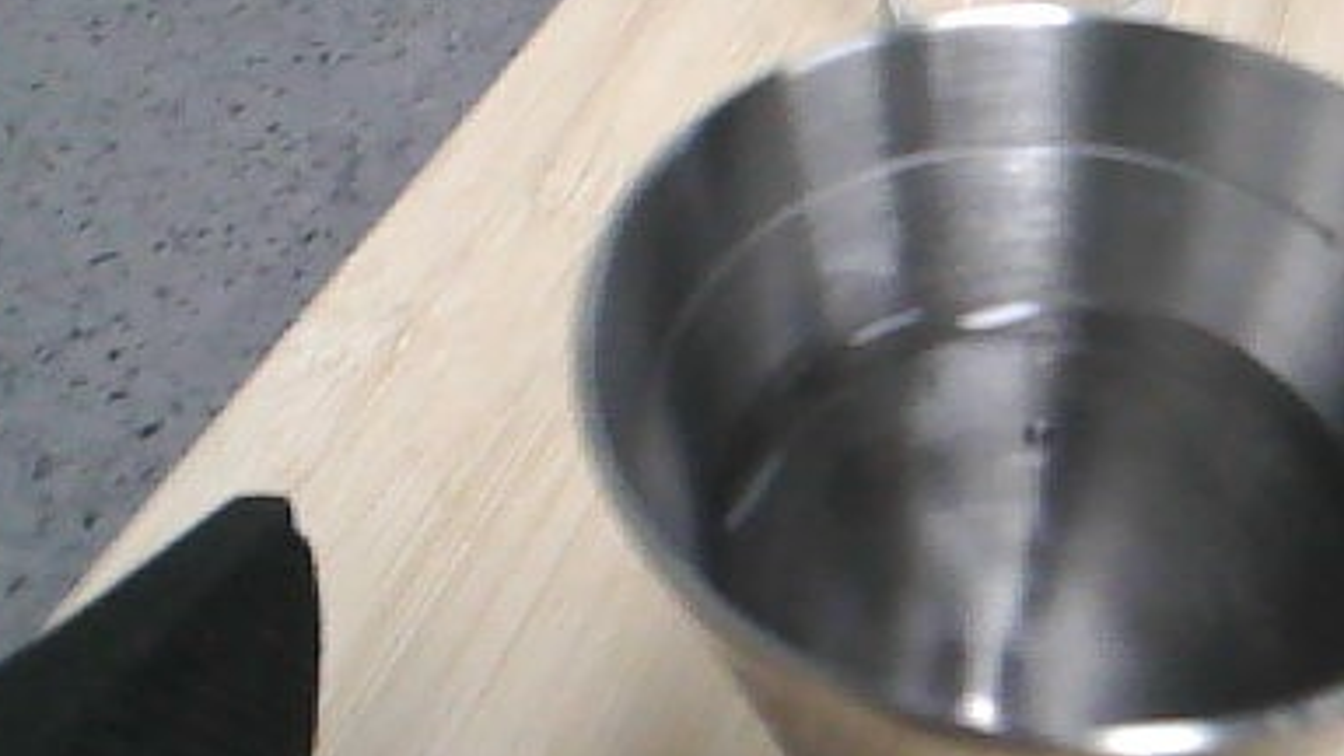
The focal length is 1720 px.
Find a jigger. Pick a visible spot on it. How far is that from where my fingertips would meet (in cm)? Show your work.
Where the fingertips would meet: at (895, 629), depth ≈ 11.6 cm
Jigger: at (1076, 393), depth ≈ 10.8 cm
Forward = object depth - fingertip depth = 10.8 - 11.6 = -0.8 cm
Right of the fingertips ≈ 1.1 cm
Down from the fingertips ≈ -1.7 cm
Total distance = √(forward² + right² + down²) = √((-0.8)² + 1.1² + (-1.7)²) = 2.2 cm
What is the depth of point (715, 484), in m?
0.100
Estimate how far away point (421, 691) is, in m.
0.196
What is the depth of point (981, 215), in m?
0.103
